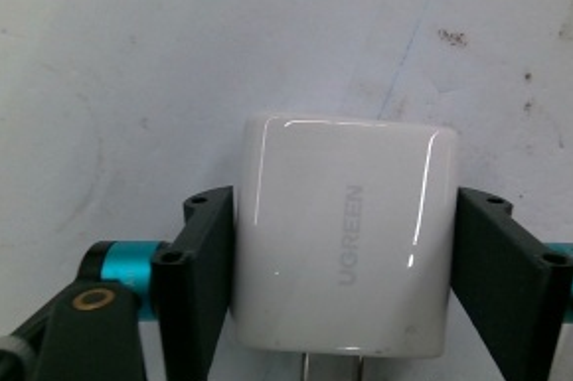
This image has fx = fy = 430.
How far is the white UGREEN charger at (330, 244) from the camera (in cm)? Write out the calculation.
True size ≈ 3.9 cm
Endpoints: (237, 237), (449, 253)
Size in pixels = √((449 − 237)² + (253 − 237)²) = 213 px
Depth = focal length × true size / size in pixels = 430 × 3.9 / 213 = 7.9 cm
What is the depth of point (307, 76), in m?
0.114
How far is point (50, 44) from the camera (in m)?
0.110
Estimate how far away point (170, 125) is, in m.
0.112
